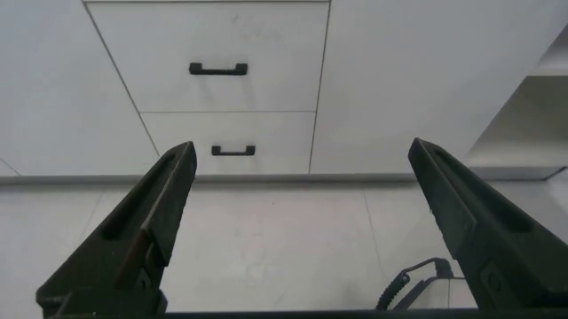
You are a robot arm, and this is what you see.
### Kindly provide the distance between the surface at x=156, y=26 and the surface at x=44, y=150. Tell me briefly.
Straight line: 0.44 m.

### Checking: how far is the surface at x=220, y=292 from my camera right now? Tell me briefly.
I'd say 0.67 m.

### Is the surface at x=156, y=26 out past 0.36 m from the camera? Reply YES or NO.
YES.

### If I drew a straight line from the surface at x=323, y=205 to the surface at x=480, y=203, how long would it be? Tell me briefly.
Roughly 0.73 m.

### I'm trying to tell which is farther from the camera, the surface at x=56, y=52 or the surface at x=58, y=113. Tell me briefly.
Probably the surface at x=58, y=113.

